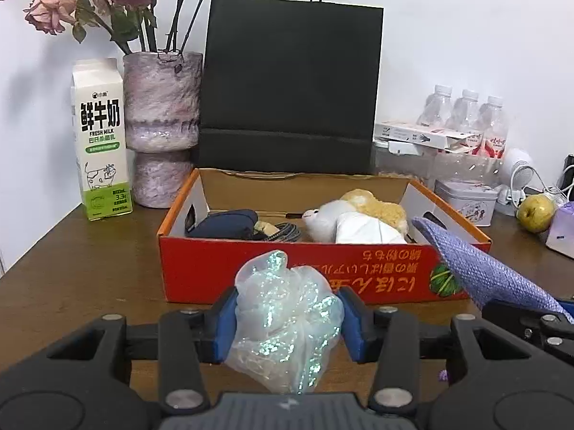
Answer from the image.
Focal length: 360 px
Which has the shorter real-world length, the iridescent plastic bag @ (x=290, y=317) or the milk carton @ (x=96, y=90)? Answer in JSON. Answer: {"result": "iridescent plastic bag"}
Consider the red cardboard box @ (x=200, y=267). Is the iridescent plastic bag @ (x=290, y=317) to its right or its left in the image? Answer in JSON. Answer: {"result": "right"}
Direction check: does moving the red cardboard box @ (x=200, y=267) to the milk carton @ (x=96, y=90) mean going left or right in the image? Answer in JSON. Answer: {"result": "left"}
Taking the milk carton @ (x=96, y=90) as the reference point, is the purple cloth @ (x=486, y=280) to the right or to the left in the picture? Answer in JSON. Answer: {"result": "right"}
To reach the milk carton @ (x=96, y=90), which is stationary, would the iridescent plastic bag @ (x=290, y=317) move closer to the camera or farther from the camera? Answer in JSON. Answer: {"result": "farther"}
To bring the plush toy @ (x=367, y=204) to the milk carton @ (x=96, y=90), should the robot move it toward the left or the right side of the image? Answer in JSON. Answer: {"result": "left"}
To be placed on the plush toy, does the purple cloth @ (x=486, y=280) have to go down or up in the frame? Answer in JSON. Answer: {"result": "up"}
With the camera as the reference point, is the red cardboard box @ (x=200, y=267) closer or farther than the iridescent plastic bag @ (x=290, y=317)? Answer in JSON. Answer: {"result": "farther"}
